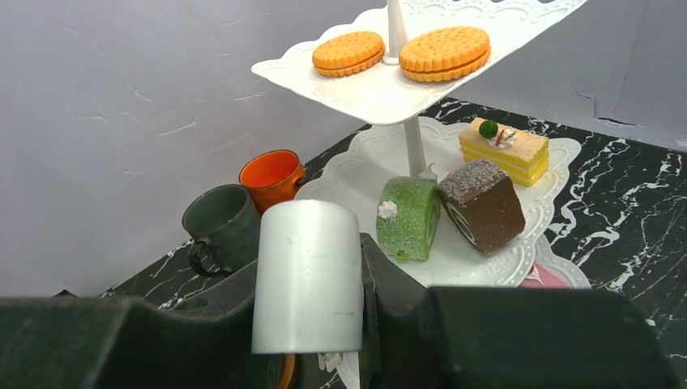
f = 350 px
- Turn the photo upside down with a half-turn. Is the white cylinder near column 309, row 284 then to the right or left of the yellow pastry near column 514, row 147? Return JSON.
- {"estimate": "right"}
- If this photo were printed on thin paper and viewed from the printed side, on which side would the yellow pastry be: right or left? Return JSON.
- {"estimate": "right"}
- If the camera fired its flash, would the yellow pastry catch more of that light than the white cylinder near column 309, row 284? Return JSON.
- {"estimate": "no"}
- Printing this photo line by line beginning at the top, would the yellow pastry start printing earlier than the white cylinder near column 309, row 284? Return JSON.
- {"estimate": "yes"}
